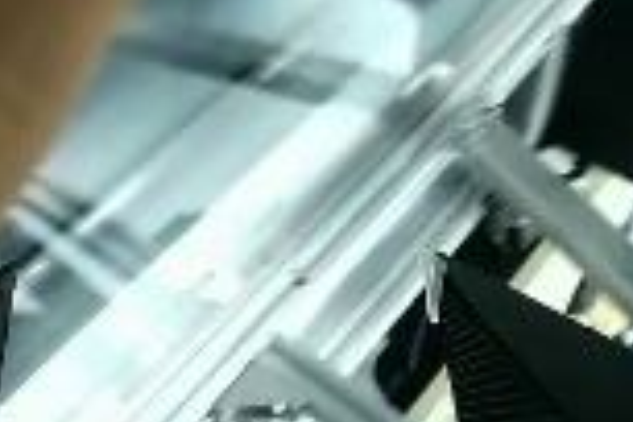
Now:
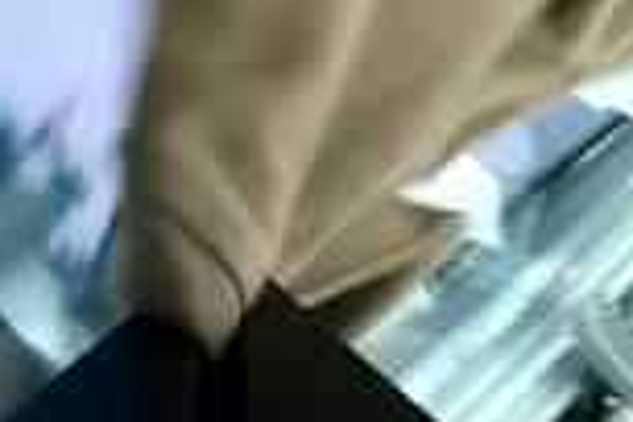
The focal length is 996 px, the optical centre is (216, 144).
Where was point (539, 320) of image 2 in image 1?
[407, 132]
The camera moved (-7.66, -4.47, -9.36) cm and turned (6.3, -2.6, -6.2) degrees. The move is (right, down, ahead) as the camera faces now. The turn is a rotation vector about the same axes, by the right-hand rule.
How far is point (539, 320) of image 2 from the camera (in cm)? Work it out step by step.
In image 1: (407, 132)
Lens distortion: small
Corrected for the turn = (407, 132) rotated by (-6.3, 2.6, 6.2) degrees = (450, 266)
Parallax in x = 450 - 539 = -89 px
Pixels from centre = 450 - 216 = 234 px
Depth = (focal length * move right - pixels from centre * move ahead) / parallax = (996 * (-7.66) - 234 * (-9.36)) / (-89) = (-7629.36 - (-2190.24)) / (-89) = -5439.12 / (-89) = 61.1 cm
